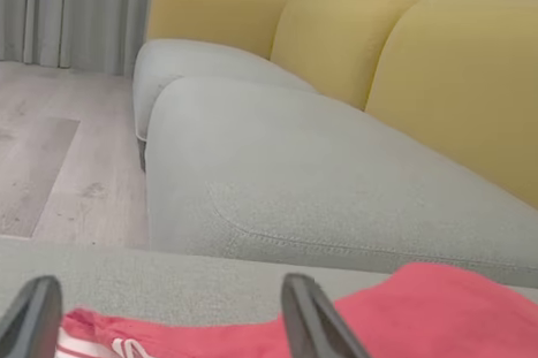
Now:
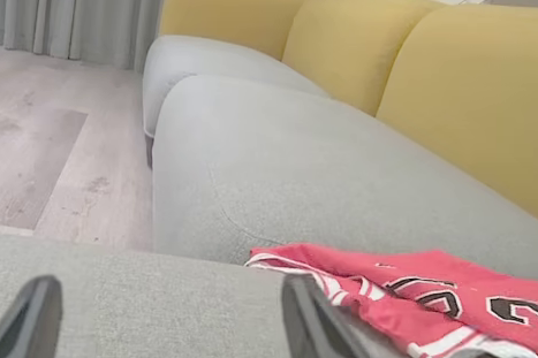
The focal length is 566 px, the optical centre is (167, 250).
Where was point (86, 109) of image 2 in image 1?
[79, 116]
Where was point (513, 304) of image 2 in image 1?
moved
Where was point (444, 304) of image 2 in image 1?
moved
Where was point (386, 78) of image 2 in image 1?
[373, 72]
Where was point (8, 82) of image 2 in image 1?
out of view
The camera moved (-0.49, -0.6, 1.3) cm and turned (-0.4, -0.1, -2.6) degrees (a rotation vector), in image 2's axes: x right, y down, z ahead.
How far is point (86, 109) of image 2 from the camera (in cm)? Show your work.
Same point in image 1: (79, 116)
Lens distortion: small
Corrected for the turn = (79, 116) rotated by (0.4, 0.1, 2.6) degrees = (86, 108)
Shift in y = 108 - 109 = -1 px, too small to triangulate
Depth by eye ~ 238.5 cm
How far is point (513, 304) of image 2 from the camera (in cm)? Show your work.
Same point in image 1: it moved, so can't triangulate
Depth by eye ~ 37.8 cm
